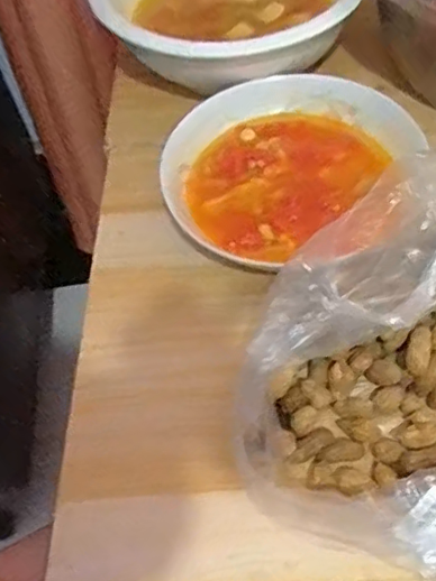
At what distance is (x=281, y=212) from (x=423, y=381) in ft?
0.54

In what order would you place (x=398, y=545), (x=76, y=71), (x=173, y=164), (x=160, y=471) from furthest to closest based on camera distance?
(x=76, y=71) → (x=173, y=164) → (x=160, y=471) → (x=398, y=545)

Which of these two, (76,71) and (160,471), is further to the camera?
(76,71)

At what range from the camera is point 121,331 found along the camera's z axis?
42.1 cm

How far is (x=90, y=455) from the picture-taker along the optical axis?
0.37 metres

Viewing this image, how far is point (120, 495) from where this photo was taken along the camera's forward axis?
1.160 feet

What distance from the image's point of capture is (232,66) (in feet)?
1.64

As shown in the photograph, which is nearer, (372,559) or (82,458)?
(372,559)

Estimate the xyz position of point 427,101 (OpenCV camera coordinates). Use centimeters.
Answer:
(17.5, -15.4, 53.1)

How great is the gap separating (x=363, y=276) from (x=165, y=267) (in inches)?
6.07

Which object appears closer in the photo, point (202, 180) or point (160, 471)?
point (160, 471)

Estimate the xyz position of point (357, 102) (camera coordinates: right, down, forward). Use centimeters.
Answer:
(10.9, -14.1, 49.6)

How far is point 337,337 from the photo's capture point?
0.35 metres

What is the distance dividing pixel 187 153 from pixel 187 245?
0.236ft

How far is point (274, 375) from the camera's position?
349 mm

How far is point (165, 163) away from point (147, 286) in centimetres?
9.0

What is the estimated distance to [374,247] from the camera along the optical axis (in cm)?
35.7

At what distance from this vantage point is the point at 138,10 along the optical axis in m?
0.59

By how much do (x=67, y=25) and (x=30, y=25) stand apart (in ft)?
0.14

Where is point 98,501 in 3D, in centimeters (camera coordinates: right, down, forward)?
(-6.6, 12.0, 35.3)

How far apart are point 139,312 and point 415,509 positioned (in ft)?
0.71

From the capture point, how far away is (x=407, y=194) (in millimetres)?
358

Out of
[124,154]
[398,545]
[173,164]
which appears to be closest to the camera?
[398,545]
